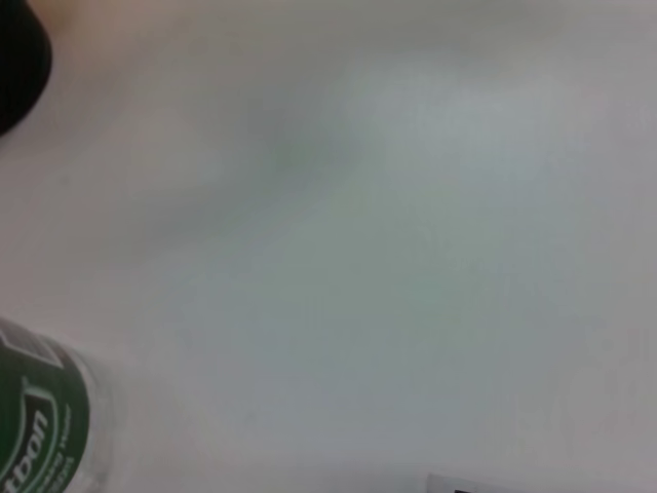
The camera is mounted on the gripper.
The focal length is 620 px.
### I'm trying to figure out if the spot at <288, 270> or the spot at <218, 26> is closer to the camera. Which?
(A) the spot at <288, 270> (B) the spot at <218, 26>
(A)

### Tell me the distance between the camera and the spot at <379, 169>.
(A) 24 cm (B) 12 cm
(A)

### Taking the spot at <515, 346> as the reference, how far behind it is the spot at <609, 43> in depth?
(A) 4 cm (B) 2 cm (C) 8 cm (D) 16 cm
(A)

### Report the depth value at the spot at <452, 98>.
(A) 50 cm (B) 6 cm (C) 25 cm (D) 12 cm
(C)

